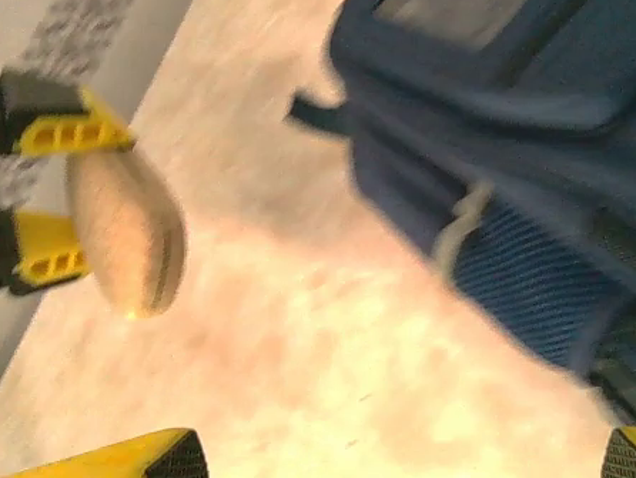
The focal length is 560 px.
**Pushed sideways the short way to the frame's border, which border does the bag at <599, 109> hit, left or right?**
Right

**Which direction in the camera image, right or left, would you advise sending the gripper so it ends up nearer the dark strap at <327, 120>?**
Left

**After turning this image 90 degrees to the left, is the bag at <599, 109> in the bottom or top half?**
Top

